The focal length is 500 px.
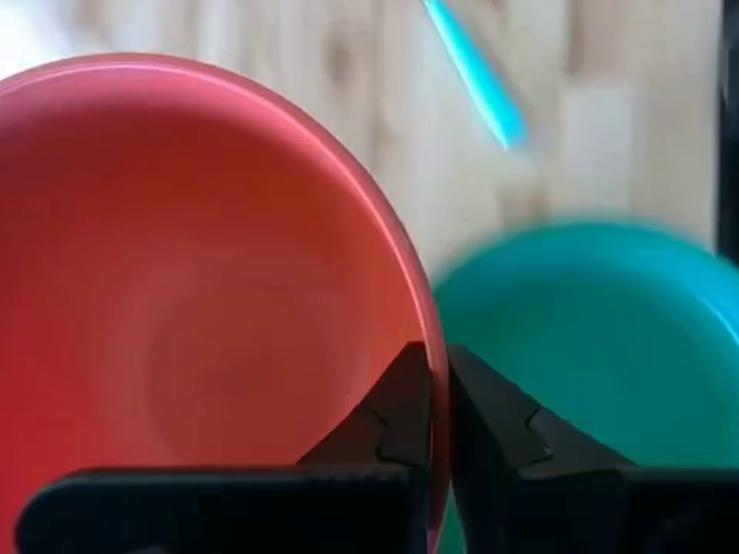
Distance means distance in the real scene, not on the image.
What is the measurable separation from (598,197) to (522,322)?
0.09 m

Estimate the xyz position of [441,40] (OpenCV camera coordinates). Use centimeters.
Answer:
(4.8, -15.7, 32.8)

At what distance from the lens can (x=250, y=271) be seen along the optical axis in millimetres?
136

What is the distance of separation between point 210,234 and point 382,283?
0.05 m

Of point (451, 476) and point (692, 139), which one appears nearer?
point (451, 476)

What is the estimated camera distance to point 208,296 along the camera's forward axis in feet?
0.46

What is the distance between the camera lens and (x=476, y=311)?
32.2cm

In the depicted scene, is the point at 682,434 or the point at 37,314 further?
the point at 682,434

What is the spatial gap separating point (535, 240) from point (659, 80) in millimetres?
124

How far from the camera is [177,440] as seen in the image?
143 millimetres

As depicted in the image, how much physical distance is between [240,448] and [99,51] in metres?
0.38

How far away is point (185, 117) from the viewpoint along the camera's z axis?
11.7cm

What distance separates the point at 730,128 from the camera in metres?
0.29

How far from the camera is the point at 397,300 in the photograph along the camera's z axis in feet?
0.37

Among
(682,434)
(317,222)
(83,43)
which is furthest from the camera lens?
(83,43)

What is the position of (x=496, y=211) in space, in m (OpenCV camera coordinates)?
(0.083, -0.043, 0.321)

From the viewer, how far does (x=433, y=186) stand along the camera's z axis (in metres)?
0.33
